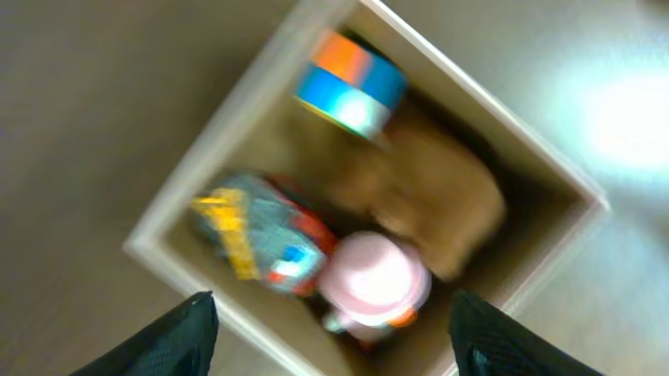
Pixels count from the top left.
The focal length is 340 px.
Compared with the jaws, the stuffed animal located at (416, 182) is off to the right.
Centering the tool tip on the container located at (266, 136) calls for a sideways translation of 59 mm left.
In the pointing direction, the distance still to close between the jaws and the container is 206 mm.
Only counting the approach direction, the stuffed animal located at (416, 182) is forward of the fingertip plane by 122 mm.
